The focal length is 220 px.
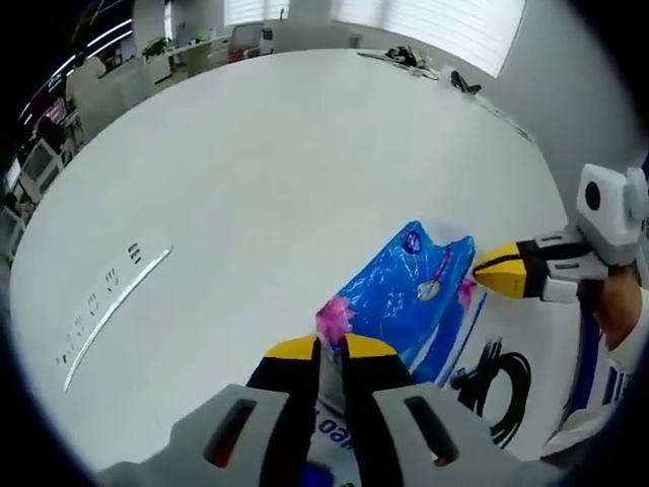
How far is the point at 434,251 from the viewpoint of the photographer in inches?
6.13

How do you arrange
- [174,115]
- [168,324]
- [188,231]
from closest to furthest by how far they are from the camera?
[168,324], [188,231], [174,115]

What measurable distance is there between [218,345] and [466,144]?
49.8 cm

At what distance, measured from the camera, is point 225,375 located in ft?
0.374

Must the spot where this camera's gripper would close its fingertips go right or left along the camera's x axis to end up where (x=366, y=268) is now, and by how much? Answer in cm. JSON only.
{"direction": "right", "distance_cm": 2.9}

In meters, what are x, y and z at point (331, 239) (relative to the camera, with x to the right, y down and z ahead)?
(0.000, -0.001, 0.181)

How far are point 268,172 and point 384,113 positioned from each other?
0.856 ft

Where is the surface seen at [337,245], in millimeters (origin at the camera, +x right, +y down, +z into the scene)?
(5, 3, 179)

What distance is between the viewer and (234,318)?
5.39 inches

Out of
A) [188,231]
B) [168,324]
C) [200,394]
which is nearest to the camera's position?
[200,394]

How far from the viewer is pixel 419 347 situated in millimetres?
116

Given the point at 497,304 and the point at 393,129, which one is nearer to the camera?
the point at 497,304

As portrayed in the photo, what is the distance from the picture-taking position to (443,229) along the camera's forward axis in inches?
8.14

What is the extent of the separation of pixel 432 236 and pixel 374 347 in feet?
0.483

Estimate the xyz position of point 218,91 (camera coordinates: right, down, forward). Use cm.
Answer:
(-24.5, -32.5, 33.2)

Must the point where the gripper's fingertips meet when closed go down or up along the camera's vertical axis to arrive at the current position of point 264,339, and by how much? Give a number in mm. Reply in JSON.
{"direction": "down", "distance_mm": 18}

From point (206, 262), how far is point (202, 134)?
212mm

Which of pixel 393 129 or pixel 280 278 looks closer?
pixel 280 278

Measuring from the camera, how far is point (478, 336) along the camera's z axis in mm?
150

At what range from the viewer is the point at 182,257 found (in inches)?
5.99

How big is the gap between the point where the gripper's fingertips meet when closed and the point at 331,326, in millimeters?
8

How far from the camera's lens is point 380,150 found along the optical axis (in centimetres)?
26.1

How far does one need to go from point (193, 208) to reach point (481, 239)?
318 millimetres

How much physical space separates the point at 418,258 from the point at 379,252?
1.22 inches

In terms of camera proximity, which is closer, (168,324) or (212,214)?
(168,324)

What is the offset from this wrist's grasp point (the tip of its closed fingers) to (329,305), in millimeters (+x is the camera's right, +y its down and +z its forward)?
(1, -7, 14)

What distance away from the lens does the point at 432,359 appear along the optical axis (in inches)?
4.95
